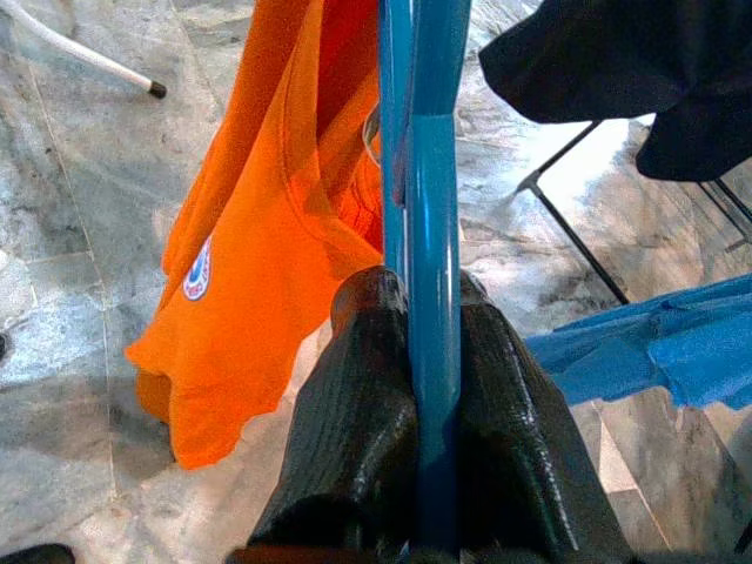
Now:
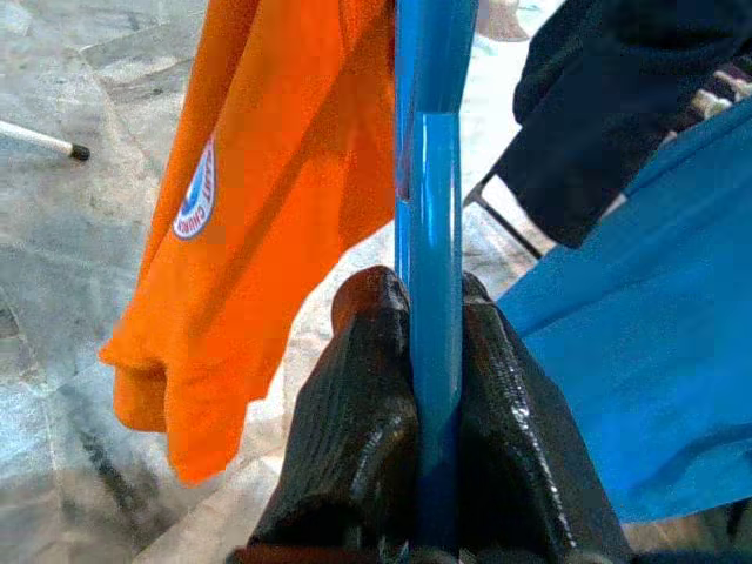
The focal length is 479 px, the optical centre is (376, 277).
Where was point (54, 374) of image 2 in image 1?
[115, 292]
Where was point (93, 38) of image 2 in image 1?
out of view
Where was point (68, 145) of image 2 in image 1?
[148, 81]
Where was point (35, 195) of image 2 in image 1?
[113, 126]
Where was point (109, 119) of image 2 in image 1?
[187, 61]
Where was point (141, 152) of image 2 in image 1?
[213, 96]
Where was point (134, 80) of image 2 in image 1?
[214, 26]
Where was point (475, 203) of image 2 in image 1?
[528, 190]
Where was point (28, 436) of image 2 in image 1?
[88, 343]
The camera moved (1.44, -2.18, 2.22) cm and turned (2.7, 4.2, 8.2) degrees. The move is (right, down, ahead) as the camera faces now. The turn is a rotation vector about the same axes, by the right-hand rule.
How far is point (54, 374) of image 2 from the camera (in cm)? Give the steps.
Same point in image 1: (115, 292)
Lens distortion: small
With the camera's turn undone = (115, 292) rotated by (-2.7, -4.2, -8.2) degrees = (73, 357)
Disparity in x = 73 - 54 = 19 px
Pixels from centre = 73 - 376 = -303 px
Depth = (focal length · move right - pixels from centre · move ahead) / disparity = (479 · 1.44 - (-303) · 2.22) / 19 = (689.76 - (-672.66)) / 19 = 1362.42 / 19 = 71.7 cm
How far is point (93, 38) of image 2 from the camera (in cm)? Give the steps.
Same point in image 1: out of view, so can't triangulate
Depth by eye ≈ 110.4 cm
